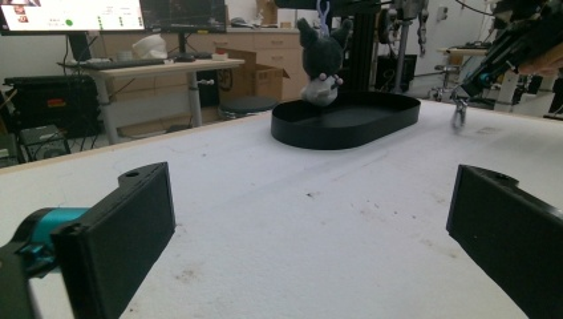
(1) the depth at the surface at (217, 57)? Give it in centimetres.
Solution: 172.3 cm
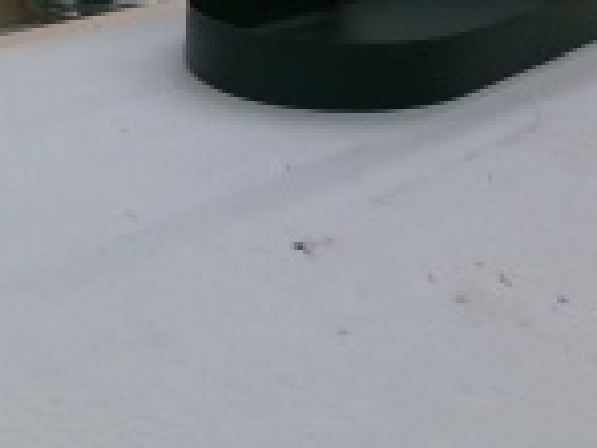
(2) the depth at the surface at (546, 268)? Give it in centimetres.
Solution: 26.3 cm
